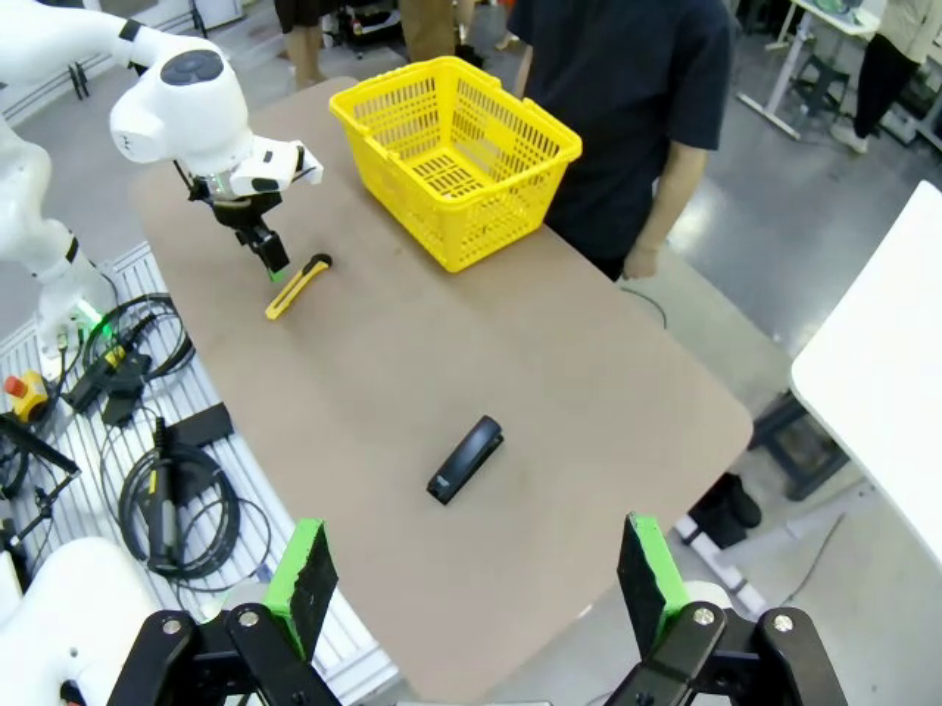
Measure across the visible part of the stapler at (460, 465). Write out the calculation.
Real size ≈ 11.5 cm
Endpoints: (434, 496), (497, 423)
Size in the image = √((497 - 434)² + (496 - 423)²) = 96 px
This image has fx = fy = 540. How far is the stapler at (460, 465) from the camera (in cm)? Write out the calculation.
Distance = focal length · real size / size in the image = 540 · 11.5 / 96 = 64.7 cm
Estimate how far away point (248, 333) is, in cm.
76.9
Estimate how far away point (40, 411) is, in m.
0.806
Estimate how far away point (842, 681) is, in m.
1.267
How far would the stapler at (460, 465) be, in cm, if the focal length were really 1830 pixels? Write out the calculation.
Distance = focal length · real size / size in the image = 1830 · 11.5 / 96 = 219.2 cm
